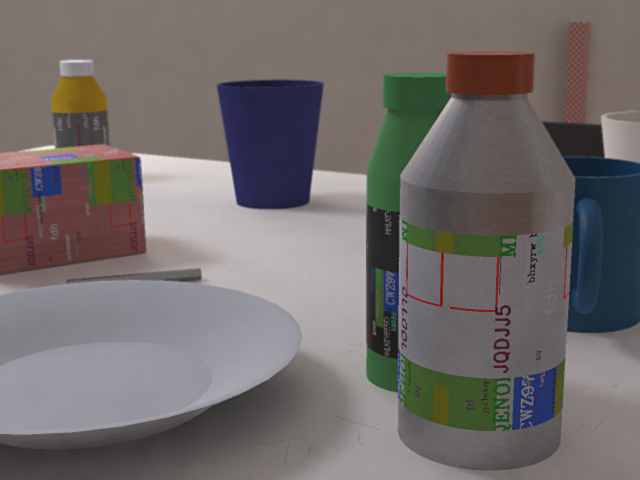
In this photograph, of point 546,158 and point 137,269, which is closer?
point 546,158

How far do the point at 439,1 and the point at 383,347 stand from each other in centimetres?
314.4

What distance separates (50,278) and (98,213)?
0.056m

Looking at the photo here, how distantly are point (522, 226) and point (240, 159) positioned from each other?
466 mm

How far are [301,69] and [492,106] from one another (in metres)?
3.049

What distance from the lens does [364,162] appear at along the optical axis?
3.443 meters

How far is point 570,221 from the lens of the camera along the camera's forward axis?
1.046 feet

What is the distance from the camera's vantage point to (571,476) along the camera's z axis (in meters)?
0.319

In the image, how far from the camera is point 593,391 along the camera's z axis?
0.390m

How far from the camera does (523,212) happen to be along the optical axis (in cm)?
30.3

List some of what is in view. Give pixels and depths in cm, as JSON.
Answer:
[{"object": "cup", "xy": [271, 140], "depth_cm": 73.3}]

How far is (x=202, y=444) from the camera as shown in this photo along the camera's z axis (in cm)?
34.6

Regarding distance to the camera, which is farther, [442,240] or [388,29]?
[388,29]

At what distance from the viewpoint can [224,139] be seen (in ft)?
10.810

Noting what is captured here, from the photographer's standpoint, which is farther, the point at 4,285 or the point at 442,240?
the point at 4,285

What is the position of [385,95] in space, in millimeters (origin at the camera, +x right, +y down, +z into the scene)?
(27, -59, 376)

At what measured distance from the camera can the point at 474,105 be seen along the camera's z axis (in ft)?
1.023

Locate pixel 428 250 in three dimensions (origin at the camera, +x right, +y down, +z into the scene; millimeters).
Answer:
(37, 4, 315)
